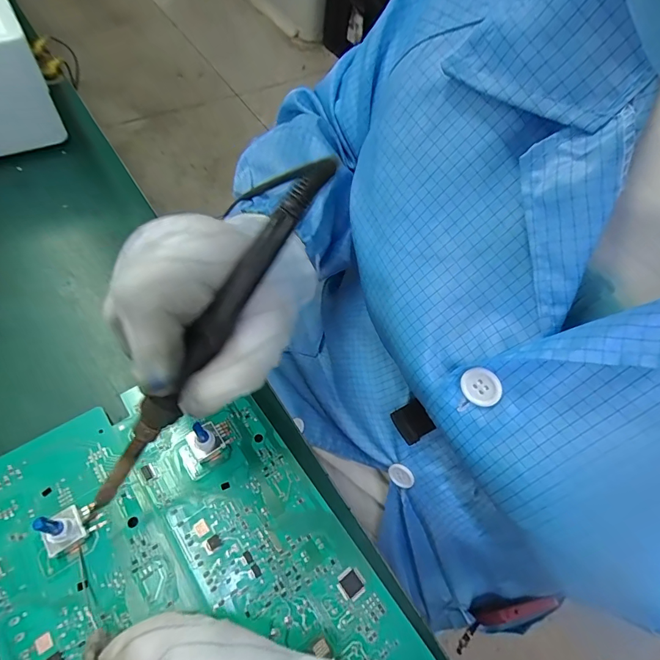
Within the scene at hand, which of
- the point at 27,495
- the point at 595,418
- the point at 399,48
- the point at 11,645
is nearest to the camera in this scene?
the point at 595,418

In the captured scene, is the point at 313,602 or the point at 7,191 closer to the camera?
the point at 313,602

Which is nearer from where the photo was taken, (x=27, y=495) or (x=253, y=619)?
(x=253, y=619)

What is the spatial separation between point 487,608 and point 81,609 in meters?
0.349

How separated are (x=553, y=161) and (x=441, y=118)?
0.059m

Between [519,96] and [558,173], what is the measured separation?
0.121 ft

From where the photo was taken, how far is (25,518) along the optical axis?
21.4 cm

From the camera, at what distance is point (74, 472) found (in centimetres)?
22.9

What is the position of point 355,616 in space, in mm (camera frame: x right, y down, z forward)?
(13, 150, 204)

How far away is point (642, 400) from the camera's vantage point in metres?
0.150

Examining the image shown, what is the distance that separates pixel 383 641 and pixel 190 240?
0.713 feet

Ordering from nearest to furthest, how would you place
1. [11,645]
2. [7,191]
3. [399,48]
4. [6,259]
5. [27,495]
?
1. [11,645]
2. [27,495]
3. [399,48]
4. [6,259]
5. [7,191]

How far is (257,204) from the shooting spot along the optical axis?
245 millimetres

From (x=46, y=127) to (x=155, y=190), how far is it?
1113 millimetres

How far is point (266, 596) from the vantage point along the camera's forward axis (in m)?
0.205

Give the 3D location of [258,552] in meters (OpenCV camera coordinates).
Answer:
(-0.040, 0.124, 0.216)

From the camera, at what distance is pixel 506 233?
19.0 centimetres

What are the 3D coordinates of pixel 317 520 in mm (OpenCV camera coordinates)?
(-7, 112, 227)

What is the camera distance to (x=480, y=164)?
0.189m

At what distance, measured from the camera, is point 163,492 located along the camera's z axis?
0.747 ft

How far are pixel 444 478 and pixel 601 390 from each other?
140 millimetres

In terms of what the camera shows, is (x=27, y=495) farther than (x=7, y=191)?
No

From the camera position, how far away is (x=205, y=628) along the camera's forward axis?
0.155m
